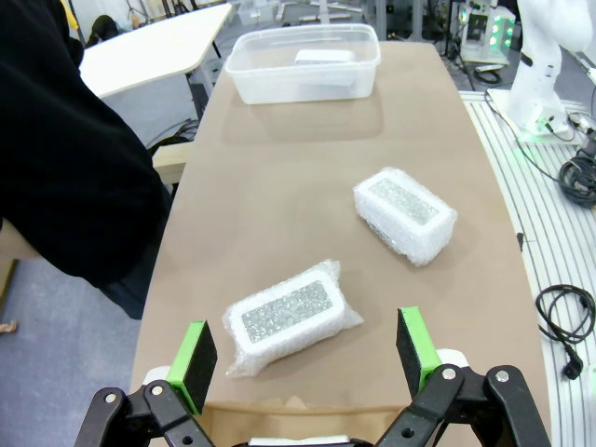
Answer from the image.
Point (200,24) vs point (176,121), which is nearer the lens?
point (200,24)
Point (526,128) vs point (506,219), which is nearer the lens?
point (506,219)
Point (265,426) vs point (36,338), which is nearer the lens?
point (265,426)
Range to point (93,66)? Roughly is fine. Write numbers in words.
one hundred eleven centimetres
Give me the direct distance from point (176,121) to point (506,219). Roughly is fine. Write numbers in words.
two hundred thirty centimetres
